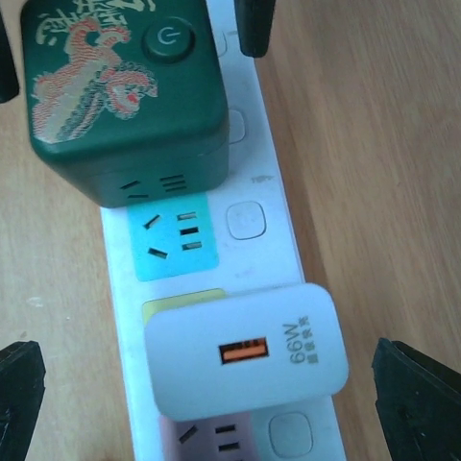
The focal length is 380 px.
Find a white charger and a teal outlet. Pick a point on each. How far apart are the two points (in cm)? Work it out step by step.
White charger: at (246, 351), depth: about 9.7 cm
Teal outlet: at (174, 235), depth: about 15.4 cm
Gap in the image plane: about 3.6 cm
Depth gap = 15.4 - 9.7 = 5.7 cm
Straight-line distance = sqrt(gap in the image plane^2 + depth gap^2) = sqrt(3.6^2 + 5.7^2) = 6.7 cm
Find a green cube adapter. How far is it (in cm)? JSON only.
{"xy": [126, 86], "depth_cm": 10.2}
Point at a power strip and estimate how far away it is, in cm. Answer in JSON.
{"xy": [270, 250], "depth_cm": 15.2}
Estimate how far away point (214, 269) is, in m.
0.151
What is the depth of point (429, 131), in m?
0.190
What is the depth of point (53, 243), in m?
0.187
